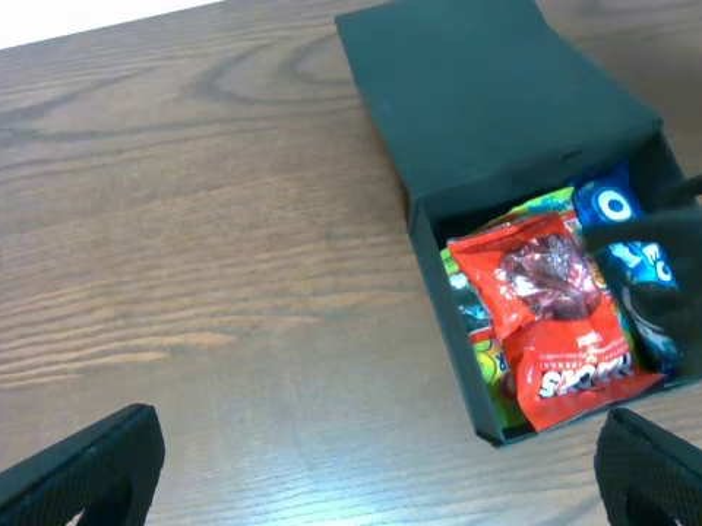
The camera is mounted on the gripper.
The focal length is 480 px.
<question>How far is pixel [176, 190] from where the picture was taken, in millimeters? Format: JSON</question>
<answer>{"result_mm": 451}</answer>
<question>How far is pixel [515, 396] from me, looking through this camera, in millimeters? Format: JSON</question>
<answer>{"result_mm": 324}</answer>
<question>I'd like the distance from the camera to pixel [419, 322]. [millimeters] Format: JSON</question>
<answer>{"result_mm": 404}</answer>
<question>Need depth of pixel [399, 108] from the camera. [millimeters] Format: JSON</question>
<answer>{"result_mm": 417}</answer>
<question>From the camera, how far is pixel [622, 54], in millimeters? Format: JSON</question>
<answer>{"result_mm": 450}</answer>
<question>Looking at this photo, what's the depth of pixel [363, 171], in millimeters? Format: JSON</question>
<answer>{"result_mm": 441}</answer>
